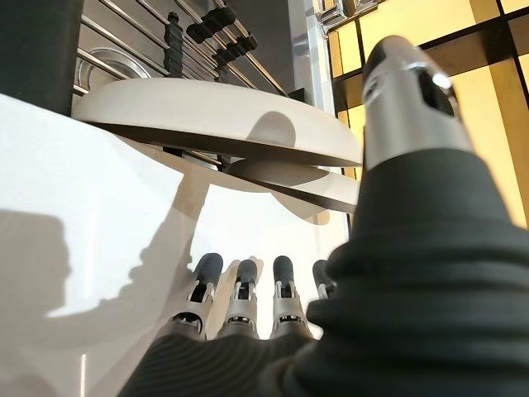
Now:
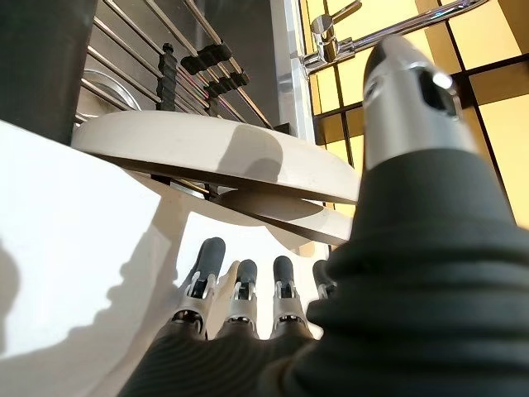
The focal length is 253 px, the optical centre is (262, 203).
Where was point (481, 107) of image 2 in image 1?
[520, 57]
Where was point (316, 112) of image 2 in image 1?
[335, 74]
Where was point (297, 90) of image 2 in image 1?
[313, 52]
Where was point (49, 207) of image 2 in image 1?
[54, 169]
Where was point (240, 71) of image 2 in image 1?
[247, 34]
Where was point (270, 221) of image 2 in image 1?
[278, 188]
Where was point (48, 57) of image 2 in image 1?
[43, 34]
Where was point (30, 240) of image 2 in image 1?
[40, 197]
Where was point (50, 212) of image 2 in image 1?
[55, 174]
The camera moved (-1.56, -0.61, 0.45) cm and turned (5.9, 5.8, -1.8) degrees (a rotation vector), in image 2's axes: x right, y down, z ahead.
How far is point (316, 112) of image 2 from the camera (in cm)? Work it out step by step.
Same point in image 1: (335, 74)
Lens distortion: small
Without the rotation = (335, 74) rotated by (-5.9, -5.8, 1.8) degrees = (309, 110)
Disparity in x = 309 - 316 = -7 px, too small to triangulate
Depth ≈ 58.5 cm
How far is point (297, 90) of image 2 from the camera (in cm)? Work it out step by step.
Same point in image 1: (313, 52)
Lens distortion: small
Without the rotation = (313, 52) rotated by (-5.9, -5.8, 1.8) degrees = (289, 89)
Disparity in x = 289 - 297 = -8 px, too small to triangulate
Depth ≈ 49.0 cm
